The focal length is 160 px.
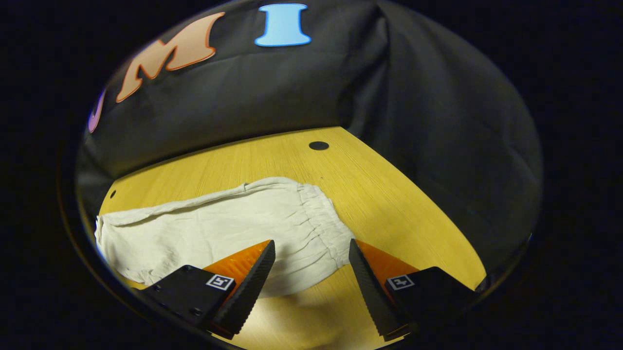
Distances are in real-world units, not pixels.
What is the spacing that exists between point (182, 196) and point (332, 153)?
355mm

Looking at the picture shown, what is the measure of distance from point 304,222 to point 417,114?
61.9 centimetres

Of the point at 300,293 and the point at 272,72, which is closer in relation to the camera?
the point at 300,293

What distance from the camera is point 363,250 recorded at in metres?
0.111

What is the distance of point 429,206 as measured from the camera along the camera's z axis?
21.4 cm

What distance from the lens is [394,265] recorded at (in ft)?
0.269

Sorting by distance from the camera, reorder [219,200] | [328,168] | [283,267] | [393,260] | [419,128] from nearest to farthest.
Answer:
[393,260] → [283,267] → [219,200] → [328,168] → [419,128]

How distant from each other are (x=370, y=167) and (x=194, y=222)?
35.1 cm

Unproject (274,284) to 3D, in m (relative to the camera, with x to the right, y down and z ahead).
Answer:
(-0.040, 0.127, 0.125)

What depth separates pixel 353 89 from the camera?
1.432 feet

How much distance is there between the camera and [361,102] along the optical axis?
1.608 ft

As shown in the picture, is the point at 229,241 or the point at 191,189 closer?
the point at 229,241

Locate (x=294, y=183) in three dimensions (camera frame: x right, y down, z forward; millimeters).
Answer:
(-30, 10, 254)

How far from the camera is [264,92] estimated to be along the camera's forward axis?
0.332 metres

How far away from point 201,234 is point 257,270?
0.150 metres

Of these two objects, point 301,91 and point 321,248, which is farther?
point 301,91

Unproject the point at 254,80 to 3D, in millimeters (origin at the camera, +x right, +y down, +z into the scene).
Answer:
(-144, -278, 295)

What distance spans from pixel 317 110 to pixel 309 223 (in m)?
0.402

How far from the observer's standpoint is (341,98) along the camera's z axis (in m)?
0.447

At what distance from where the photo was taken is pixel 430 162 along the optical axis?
424 mm

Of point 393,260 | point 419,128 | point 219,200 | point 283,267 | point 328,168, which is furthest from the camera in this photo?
point 419,128

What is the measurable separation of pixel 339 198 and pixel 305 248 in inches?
4.22

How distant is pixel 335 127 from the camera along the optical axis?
1.649 feet
